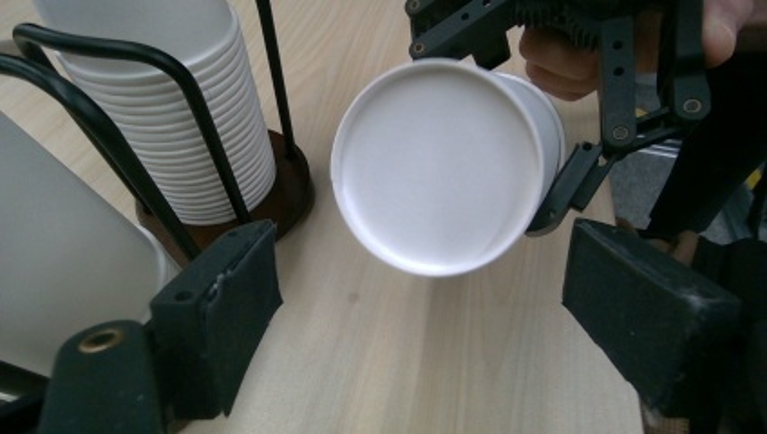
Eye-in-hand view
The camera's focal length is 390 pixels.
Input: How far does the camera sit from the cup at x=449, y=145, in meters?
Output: The camera is 0.098m from the cup at x=449, y=145.
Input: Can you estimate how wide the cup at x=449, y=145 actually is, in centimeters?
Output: I'd say 5.3cm.
